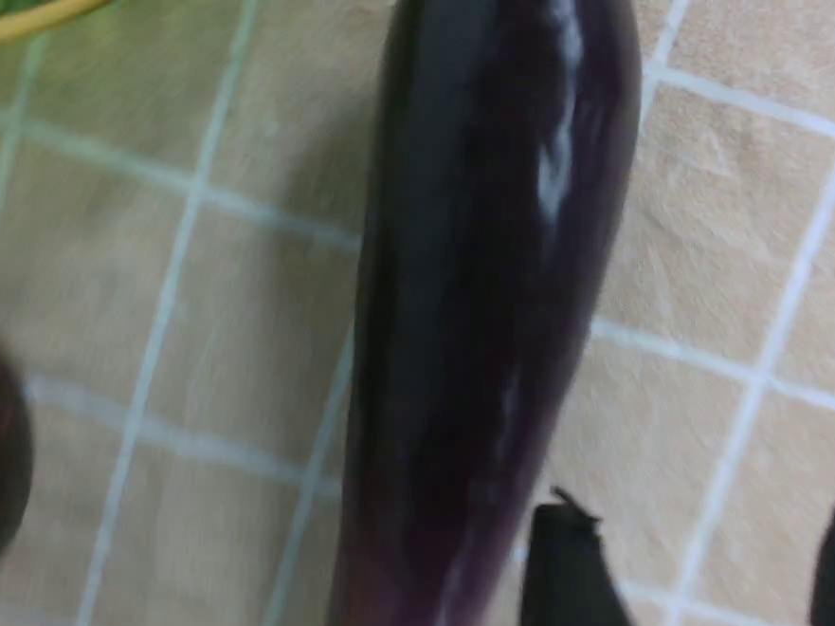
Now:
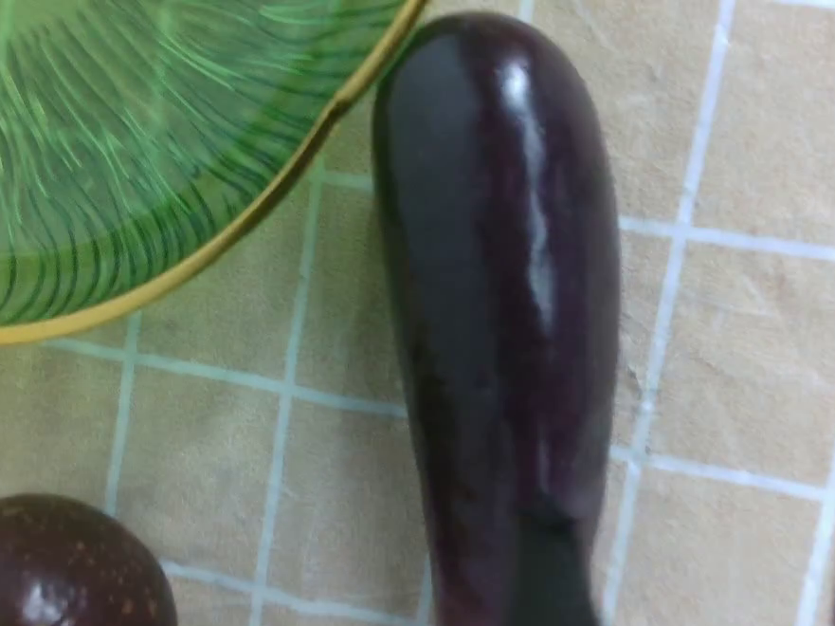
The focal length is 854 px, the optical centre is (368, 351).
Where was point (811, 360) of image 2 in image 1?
[762, 231]
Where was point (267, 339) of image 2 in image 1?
[179, 129]
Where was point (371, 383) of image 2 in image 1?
[294, 193]
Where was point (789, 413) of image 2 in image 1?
[730, 284]
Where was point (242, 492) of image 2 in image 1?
[127, 303]
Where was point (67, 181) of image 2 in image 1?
out of view
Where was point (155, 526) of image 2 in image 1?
[21, 331]
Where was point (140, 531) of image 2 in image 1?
[2, 334]
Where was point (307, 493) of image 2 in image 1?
[203, 313]
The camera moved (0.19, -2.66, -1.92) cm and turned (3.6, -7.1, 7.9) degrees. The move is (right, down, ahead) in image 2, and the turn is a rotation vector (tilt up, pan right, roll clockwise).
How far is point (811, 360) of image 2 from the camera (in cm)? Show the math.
In image 1: (762, 231)
Lens distortion: small
Corrected for the turn = (762, 231) rotated by (-3.6, 7.1, -7.9) degrees = (876, 216)
Disparity in y = 216 - 360 = -144 px
Pixels from centre = 216 - 351 = -135 px
Depth = (focal length × move down - pixels from centre × move ahead) / disparity = (854 × (-2.66) - (-135) × (-1.92)) / (-144) = (-2271.64 - 259.2) / (-144) = -2530.84 / (-144) = 17.6 cm
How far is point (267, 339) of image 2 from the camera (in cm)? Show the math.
In image 1: (179, 129)
Lens distortion: small
Corrected for the turn = (179, 129) rotated by (-3.6, 7.1, -7.9) degrees = (265, 209)
Disparity in y = 209 - 339 = -130 px
Pixels from centre = 209 - 351 = -142 px
Depth = (focal length × move down - pixels from centre × move ahead) / disparity = (854 × (-2.66) - (-142) × (-1.92)) / (-130) = (-2271.64 - 272.64) / (-130) = -2544.28 / (-130) = 19.6 cm
